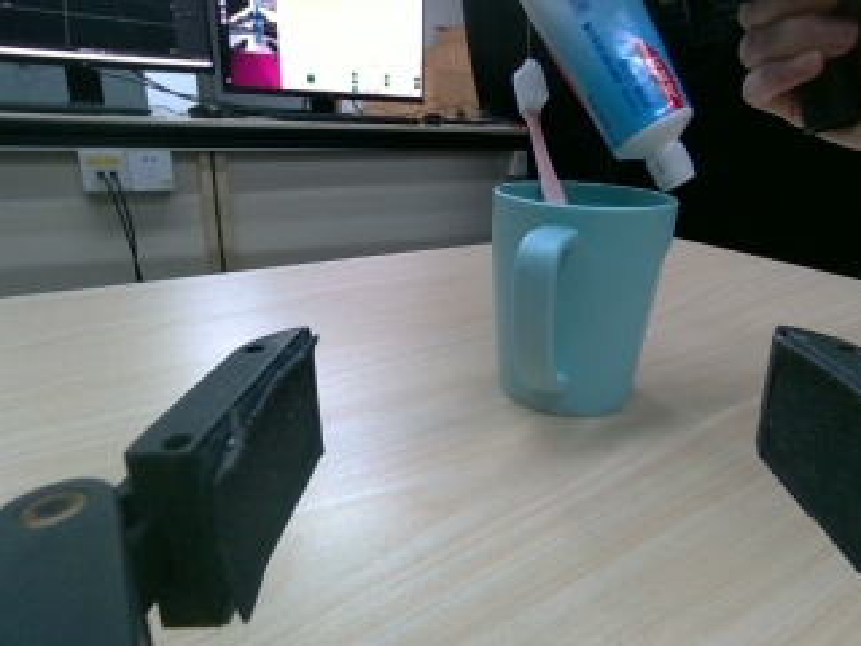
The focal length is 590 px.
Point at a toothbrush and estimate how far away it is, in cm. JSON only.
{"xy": [531, 87], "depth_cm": 31.2}
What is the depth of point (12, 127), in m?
1.01
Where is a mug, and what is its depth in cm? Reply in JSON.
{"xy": [579, 248], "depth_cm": 24.1}
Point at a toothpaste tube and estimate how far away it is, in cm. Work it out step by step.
Position in the image: (598, 33)
Edges: (586, 102), (666, 54)
Apparent size = sqrt((666 - 586)^2 + (102 - 54)^2) = 93 px
Physical size ≈ 3.8 cm
Depth = focal length * physical size / apparent size = 590 * 3.8 / 93 = 24.1 cm
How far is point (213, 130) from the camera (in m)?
1.12
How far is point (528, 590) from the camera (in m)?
0.18
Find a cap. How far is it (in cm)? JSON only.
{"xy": [668, 165], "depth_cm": 25.1}
